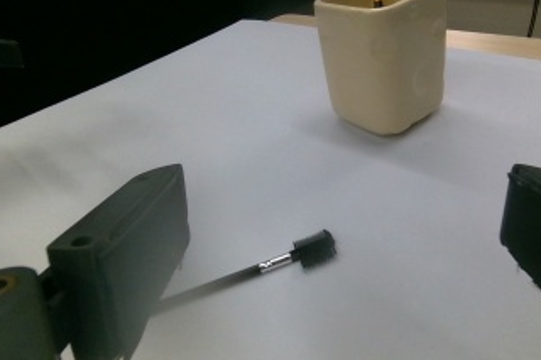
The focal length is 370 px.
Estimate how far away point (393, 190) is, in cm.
26.4
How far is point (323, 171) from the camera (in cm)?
29.5
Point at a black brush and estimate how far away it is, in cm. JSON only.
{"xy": [313, 250], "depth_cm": 23.1}
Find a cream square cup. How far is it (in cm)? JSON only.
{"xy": [381, 43], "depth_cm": 25.7}
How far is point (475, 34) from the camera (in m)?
0.50
